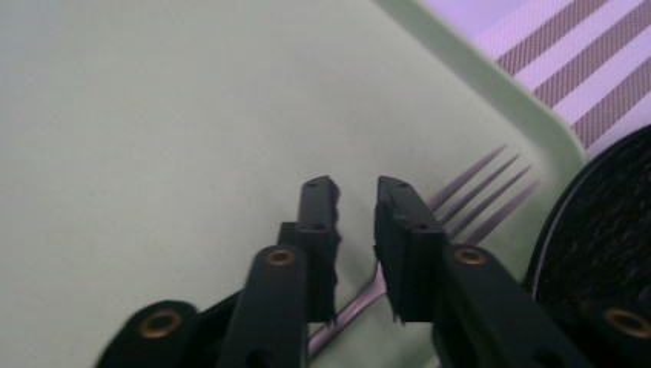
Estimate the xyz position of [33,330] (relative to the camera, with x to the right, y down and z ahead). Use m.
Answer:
(-0.105, 0.053, 0.120)

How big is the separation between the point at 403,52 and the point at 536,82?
6.5 centimetres

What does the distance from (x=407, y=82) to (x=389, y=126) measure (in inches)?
1.01

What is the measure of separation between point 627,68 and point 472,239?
0.401ft

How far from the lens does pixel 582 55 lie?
0.537 feet

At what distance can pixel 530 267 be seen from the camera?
10.8cm

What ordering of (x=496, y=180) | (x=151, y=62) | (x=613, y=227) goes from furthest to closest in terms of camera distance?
(x=151, y=62) → (x=496, y=180) → (x=613, y=227)

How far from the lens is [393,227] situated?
81 millimetres

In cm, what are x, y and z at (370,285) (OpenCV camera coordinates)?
(1.7, 3.8, 12.5)

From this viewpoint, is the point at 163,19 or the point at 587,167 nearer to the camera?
the point at 587,167

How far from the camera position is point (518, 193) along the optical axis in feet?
0.447

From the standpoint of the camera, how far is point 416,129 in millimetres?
147

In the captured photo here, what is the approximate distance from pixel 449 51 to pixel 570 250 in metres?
0.098

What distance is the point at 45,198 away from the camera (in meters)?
0.136

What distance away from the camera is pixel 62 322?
0.121m

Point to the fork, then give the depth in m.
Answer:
(469, 200), 0.136 m

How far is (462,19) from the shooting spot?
172 millimetres
